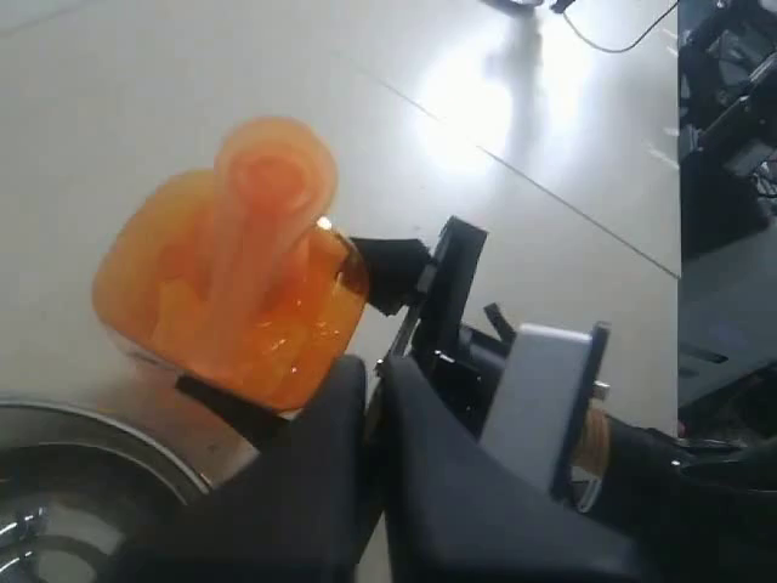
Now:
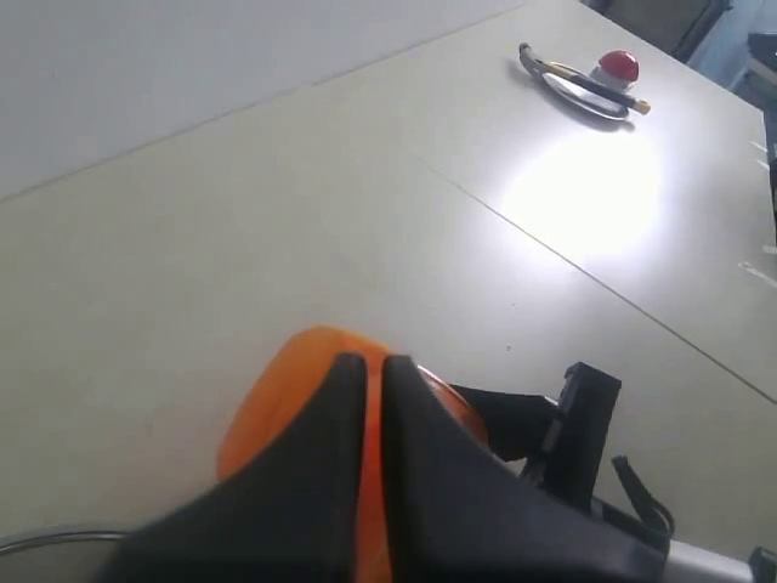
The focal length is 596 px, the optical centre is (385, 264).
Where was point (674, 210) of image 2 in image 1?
[584, 97]
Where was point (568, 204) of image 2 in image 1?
[481, 92]
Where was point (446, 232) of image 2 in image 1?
[357, 120]
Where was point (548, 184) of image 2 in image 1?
[462, 71]
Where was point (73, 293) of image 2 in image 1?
out of view
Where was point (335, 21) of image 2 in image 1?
out of view
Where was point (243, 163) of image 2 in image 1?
[138, 49]
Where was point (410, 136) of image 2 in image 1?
[321, 22]
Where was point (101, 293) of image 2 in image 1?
out of view
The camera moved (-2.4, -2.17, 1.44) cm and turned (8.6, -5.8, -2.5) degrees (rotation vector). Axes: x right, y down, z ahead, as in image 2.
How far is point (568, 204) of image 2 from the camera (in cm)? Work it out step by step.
In image 1: (481, 92)
Lens distortion: small
Corrected for the turn = (481, 92) rotated by (-8.6, 5.8, 2.5) degrees = (546, 188)
Parallax in x = 546 − 568 = -22 px
Pixels from centre = 546 − 385 = 161 px
Depth = (focal length × move right − pixels from centre × move ahead) / parallax = (596 × (-2.4) − 161 × 1.44) / (-22) = (-1430.4 − 231.84) / (-22) = -1662.24 / (-22) = 75.6 cm
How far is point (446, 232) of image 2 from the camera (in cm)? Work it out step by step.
In image 1: (357, 120)
Lens distortion: small
Corrected for the turn = (357, 120) rotated by (-8.6, 5.8, 2.5) degrees = (422, 212)
Parallax in x = 422 − 446 = -24 px
Pixels from centre = 422 − 385 = 37 px
Depth = (focal length × move right − pixels from centre × move ahead) / parallax = (596 × (-2.4) − 37 × 1.44) / (-24) = (-1430.4 − 53.28) / (-24) = -1483.68 / (-24) = 61.8 cm
